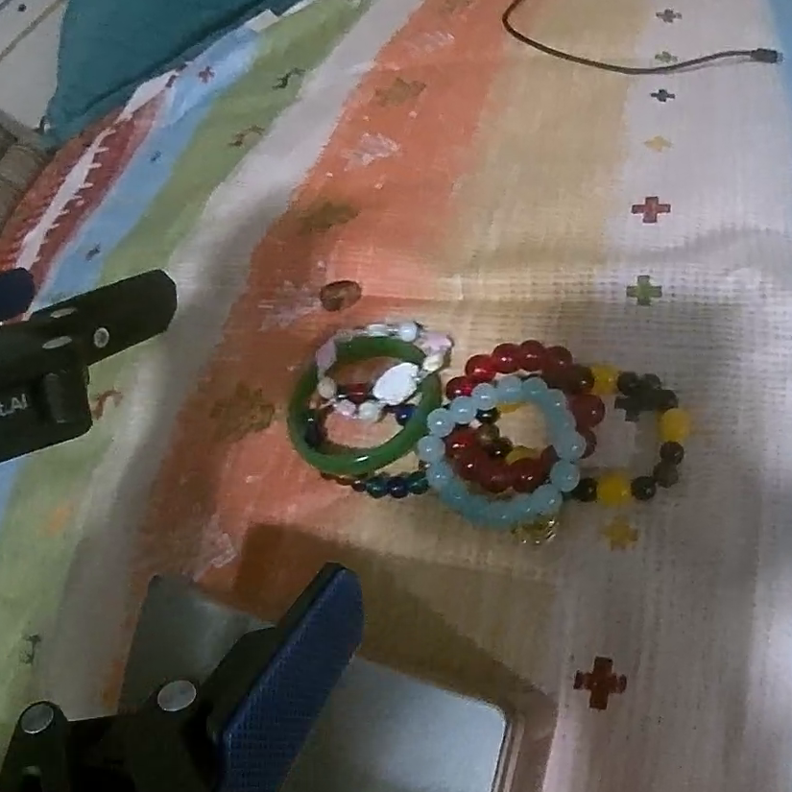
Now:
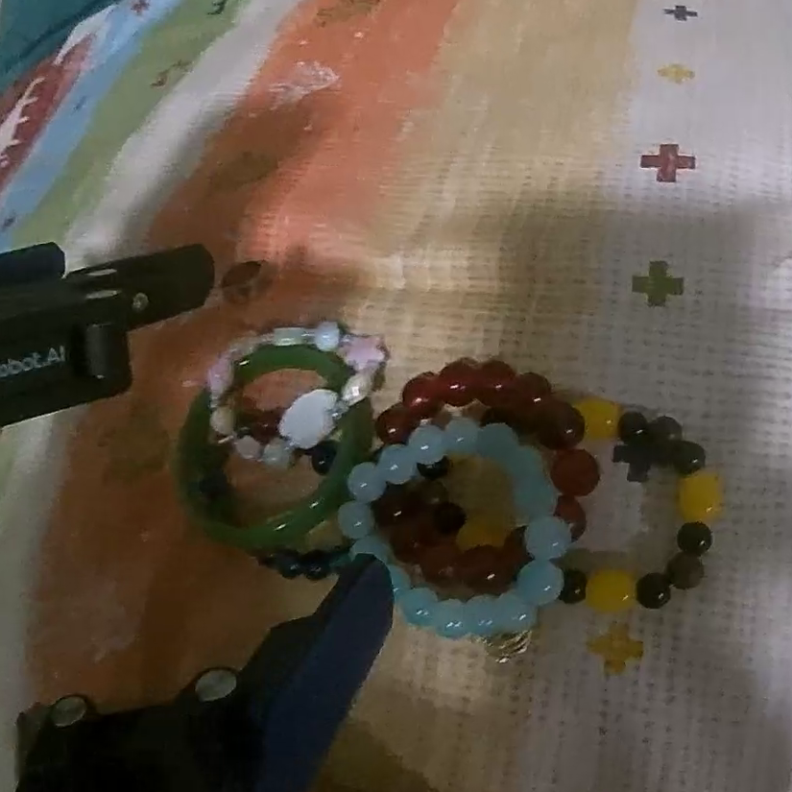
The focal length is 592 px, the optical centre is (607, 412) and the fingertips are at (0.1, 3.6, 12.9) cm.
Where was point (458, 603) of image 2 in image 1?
[502, 503]
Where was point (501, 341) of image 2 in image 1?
[535, 331]
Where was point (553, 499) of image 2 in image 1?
[572, 429]
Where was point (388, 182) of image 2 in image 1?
[447, 226]
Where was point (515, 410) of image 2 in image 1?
[545, 373]
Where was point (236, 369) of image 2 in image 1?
[339, 351]
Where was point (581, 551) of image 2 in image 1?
[593, 467]
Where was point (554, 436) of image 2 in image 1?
[573, 387]
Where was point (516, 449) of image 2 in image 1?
[548, 394]
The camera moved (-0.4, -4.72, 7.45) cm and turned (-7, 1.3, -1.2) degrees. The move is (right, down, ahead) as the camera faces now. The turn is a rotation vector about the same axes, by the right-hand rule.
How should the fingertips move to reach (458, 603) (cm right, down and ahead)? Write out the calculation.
In image 1: (502, 503)
Lens distortion: small
Corrected for the turn = (502, 503) rotated by (7, -1.3, 1.2) degrees = (488, 428)
Disparity in y = 428 − 603 = -175 px
Pixels from centre = 428 − 412 = 16 px
Depth = (focal length × move down − pixels from centre × move ahead) / disparity = (592 × (-4.72) − 16 × 7.45) / (-175) = (-2794.24 − 119.2) / (-175) = -2913.44 / (-175) = 16.6 cm
Right of the camera ≈ -4.4 cm
Down from the camera ≈ 5.7 cm
Offset = (right, down, depth) − fingertips = (-4.4, 5.7, 16.6) − (0.1, 3.6, 12.9) = (-4.5, 2.1, 3.7) cm
Between the fingers? no
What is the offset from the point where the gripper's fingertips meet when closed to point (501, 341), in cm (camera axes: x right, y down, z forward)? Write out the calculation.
In image 1: (535, 331)
Lens distortion: small
Corrected for the turn = (535, 331) rotated by (7, -1.3, 1.2) degrees = (522, 254)
Disparity in y = 254 − 341 = -87 px
Pixels from centre = 254 − 412 = -158 px
Depth = (focal length × move down − pixels from centre × move ahead) / disparity = (592 × (-4.72) − (-158) × 7.45) / (-87) = (-2794.24 − (-1177.1)) / (-87) = -1617.14 / (-87) = 18.6 cm
Right of the camera = (x − centre x) × depth / focal length = (501 − 607) × 18.6 / 592 = -3.3 cm
Down from the camera = (y − centre y) × depth / focal length = (341 − 412) × 18.6 / 592 = -2.2 cm
Offset = (right, down, depth) − fingertips = (-3.3, -2.2, 18.6) − (0.1, 3.6, 12.9) = (-3.4, -5.8, 5.7) cm
Between the fingers? no
